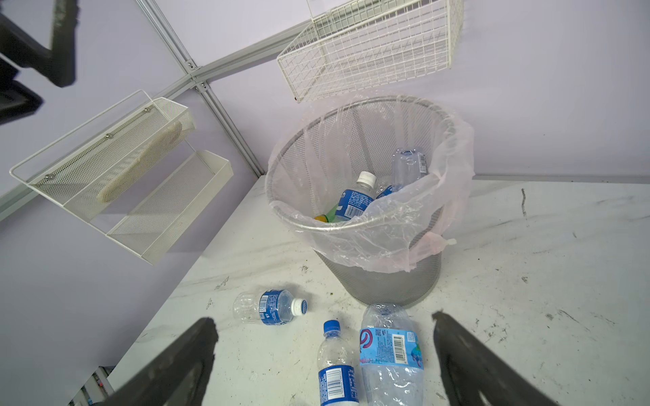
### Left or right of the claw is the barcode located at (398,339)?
right

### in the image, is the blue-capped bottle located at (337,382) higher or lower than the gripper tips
lower

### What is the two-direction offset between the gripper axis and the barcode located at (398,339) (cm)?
right by 12.4, down by 26.0

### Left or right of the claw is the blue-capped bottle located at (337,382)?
right

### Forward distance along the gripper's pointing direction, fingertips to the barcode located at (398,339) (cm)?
16.1

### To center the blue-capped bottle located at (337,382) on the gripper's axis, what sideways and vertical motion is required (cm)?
right by 2.6, down by 29.4

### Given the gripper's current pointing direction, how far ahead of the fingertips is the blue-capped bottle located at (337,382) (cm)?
12.2

